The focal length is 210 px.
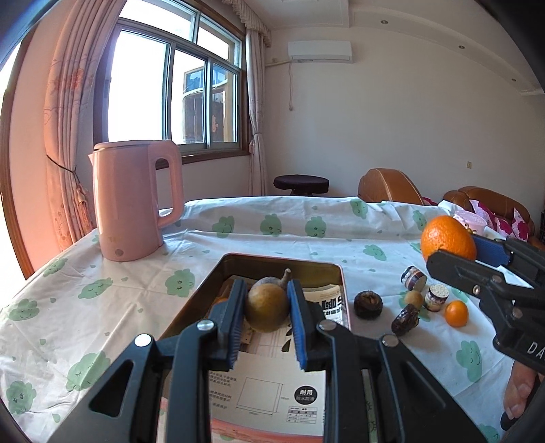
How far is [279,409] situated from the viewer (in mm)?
120

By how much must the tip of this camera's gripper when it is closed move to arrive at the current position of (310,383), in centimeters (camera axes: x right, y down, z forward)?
(3.8, 9.4, 1.2)

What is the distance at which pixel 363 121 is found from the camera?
79.42 inches

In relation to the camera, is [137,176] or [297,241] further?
[297,241]

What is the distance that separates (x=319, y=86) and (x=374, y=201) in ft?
5.377

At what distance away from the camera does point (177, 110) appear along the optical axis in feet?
4.301

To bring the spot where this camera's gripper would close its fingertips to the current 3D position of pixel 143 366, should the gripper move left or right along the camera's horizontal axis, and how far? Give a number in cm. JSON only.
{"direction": "left", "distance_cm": 4.2}

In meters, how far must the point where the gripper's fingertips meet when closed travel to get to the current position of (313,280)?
0.143

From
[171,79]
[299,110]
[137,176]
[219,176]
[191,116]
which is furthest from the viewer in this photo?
[299,110]

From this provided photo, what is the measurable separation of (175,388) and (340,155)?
8.534 ft

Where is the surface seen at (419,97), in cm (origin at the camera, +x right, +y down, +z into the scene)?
(187.3, -165.3, 161.1)

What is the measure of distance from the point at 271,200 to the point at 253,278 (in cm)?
22.5

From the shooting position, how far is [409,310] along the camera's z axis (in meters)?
0.172

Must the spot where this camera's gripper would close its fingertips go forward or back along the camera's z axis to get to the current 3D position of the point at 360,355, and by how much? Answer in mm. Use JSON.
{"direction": "back", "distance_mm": 67}

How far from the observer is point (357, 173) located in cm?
228.5

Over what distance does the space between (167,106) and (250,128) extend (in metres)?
1.215

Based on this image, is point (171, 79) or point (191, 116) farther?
point (191, 116)

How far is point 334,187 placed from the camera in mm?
2437

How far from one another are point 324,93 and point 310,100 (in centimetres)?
19.9

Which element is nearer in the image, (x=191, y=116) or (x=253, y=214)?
(x=253, y=214)

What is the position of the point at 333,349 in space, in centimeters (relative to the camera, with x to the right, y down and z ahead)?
(2.4, 4.2, 6.4)

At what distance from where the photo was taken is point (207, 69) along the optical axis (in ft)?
4.651

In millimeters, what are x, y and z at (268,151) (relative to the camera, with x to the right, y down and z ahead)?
(28, -1034, 2511)

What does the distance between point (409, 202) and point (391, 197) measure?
13.5cm

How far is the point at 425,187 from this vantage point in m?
2.014

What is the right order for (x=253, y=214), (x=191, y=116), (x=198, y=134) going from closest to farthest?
1. (x=253, y=214)
2. (x=191, y=116)
3. (x=198, y=134)

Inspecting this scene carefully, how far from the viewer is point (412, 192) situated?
1151mm
